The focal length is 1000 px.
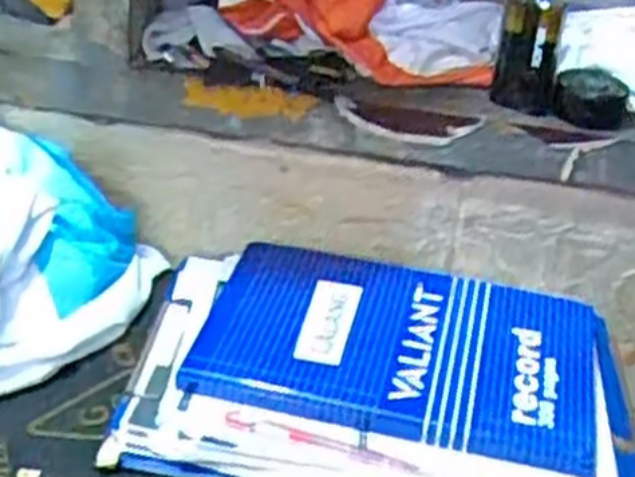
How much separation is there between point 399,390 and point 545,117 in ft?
0.767

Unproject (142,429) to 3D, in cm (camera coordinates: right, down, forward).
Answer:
(-11.3, 12.4, 66.3)

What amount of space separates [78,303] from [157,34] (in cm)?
22.0

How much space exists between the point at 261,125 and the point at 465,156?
161 millimetres

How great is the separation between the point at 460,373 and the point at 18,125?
40.3 cm

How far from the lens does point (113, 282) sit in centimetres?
76.7

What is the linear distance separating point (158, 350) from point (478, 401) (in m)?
0.233

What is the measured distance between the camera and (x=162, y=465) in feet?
2.117

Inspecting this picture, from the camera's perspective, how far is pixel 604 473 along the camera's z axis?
66.0cm

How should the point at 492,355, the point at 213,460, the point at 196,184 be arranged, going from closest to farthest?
the point at 213,460 → the point at 492,355 → the point at 196,184

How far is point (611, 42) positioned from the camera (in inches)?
30.75

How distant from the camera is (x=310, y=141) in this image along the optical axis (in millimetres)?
783

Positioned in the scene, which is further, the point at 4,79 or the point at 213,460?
the point at 4,79

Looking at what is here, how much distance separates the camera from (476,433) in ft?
2.203

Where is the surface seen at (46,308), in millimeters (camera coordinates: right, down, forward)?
(-193, 49, 722)

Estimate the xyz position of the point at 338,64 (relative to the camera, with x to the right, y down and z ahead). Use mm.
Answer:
(16, -138, 789)

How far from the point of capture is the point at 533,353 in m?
0.740

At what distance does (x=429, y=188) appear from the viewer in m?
0.793

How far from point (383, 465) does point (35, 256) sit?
28.6 centimetres

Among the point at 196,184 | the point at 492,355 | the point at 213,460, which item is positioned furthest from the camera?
the point at 196,184

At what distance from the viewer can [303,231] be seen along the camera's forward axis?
2.738ft

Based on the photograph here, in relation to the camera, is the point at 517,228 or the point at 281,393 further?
the point at 517,228
